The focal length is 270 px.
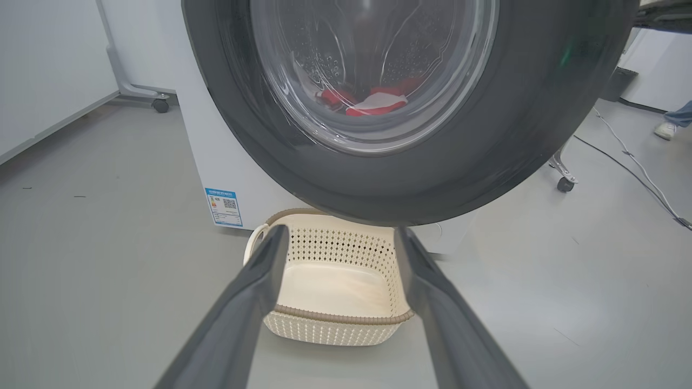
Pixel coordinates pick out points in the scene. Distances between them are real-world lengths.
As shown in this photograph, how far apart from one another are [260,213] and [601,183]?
1468 millimetres

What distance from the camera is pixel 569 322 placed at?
587 millimetres

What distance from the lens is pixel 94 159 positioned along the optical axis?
0.80 metres

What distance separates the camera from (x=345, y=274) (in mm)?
599

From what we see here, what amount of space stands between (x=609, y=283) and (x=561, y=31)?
81.3 centimetres

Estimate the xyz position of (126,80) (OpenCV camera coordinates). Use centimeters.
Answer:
(-88.4, -51.5, 102.4)

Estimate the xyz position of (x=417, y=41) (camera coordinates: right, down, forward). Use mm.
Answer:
(106, -252, 394)

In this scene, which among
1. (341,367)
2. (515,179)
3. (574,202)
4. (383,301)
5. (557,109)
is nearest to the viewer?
(557,109)

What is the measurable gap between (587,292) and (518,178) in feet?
2.12

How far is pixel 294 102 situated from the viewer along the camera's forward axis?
1.374 feet

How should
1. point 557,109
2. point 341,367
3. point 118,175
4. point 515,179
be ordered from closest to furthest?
point 557,109, point 515,179, point 341,367, point 118,175

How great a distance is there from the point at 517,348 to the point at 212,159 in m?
0.70

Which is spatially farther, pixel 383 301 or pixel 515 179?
pixel 383 301

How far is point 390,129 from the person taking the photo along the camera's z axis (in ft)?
1.47

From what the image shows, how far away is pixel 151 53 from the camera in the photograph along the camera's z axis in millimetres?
953

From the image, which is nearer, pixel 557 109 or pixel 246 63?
pixel 557 109

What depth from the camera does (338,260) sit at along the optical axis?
1.977 feet

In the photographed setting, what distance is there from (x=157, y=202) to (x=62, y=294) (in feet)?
0.94

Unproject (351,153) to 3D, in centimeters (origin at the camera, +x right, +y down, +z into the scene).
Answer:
(0.6, -7.7, 37.5)

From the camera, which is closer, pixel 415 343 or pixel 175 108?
pixel 415 343

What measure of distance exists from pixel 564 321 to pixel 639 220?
0.77 m

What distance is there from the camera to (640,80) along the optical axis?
2.36 meters

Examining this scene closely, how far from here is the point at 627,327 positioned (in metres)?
0.59
